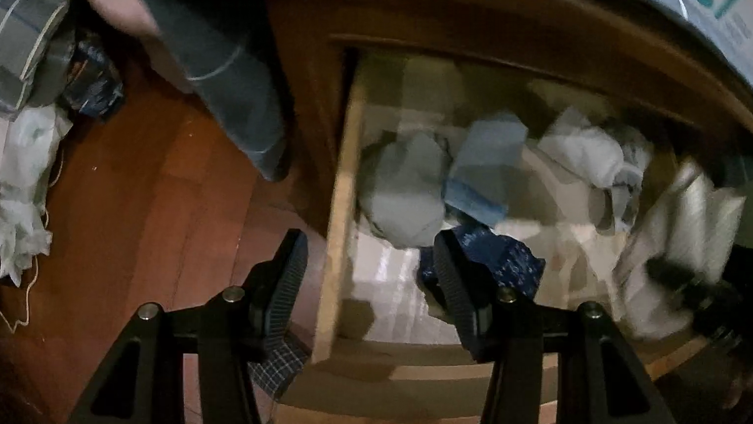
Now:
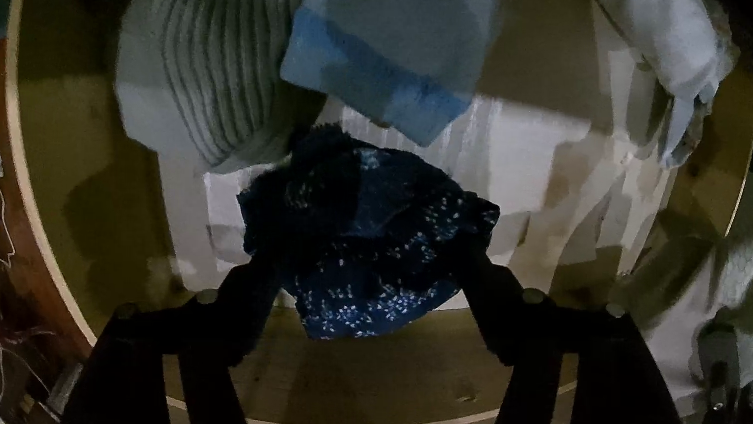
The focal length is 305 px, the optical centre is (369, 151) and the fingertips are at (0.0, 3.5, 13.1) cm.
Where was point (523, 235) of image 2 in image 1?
[544, 288]
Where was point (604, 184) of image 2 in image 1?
[587, 254]
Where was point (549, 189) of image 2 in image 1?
[553, 261]
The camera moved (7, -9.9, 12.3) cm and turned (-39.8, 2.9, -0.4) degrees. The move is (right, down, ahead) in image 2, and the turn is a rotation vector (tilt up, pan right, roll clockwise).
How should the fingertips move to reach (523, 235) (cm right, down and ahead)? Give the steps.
Match in image 1: (544, 288)
Lens distortion: too large to triangulate
Depth ≈ 16.1 cm
Right of the camera ≈ 9.2 cm
Down from the camera ≈ 5.0 cm
Offset = (right, down, depth) − fingertips = (9.2, 5.0, 16.1) − (0.0, 3.5, 13.1) = (9.2, 1.5, 3.0) cm
Would closing now pinch that exact spot? no
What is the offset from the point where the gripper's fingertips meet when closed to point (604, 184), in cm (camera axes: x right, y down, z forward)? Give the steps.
Match in image 1: (587, 254)
Lens distortion: too large to triangulate
Depth ≈ 15.7 cm
Right of the camera ≈ 15.6 cm
Down from the camera ≈ 2.1 cm
Offset = (right, down, depth) − fingertips = (15.6, 2.1, 15.7) − (0.0, 3.5, 13.1) = (15.6, -1.4, 2.6) cm
Would closing now pinch that exact spot? no
